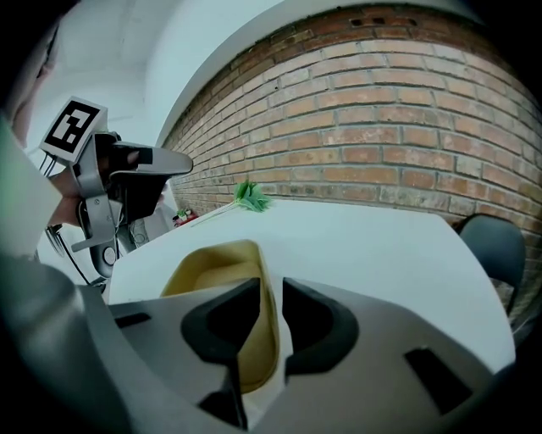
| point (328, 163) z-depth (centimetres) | 37 |
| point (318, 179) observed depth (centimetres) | 41 |
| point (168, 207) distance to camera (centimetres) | 170 |
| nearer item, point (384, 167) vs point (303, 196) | point (384, 167) |
